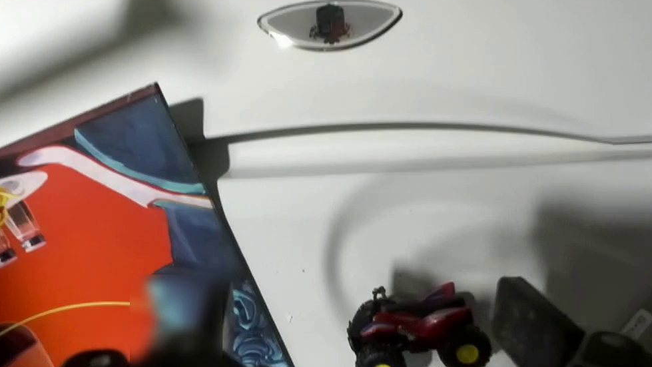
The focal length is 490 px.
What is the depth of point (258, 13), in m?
0.34
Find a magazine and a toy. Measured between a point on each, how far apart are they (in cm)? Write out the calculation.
Magazine: pixel (54, 254), depth ≈ 32.3 cm
Toy: pixel (400, 324), depth ≈ 32.8 cm
Difference in the image plane ≈ 23.5 cm
Depth difference = 32.8 - 32.3 = 0.5 cm
Distance = √(difference in the image plane² + depth difference²) = √(23.5² + 0.5²) = 23.5 cm
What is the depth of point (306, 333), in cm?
35.5
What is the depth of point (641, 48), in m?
0.30
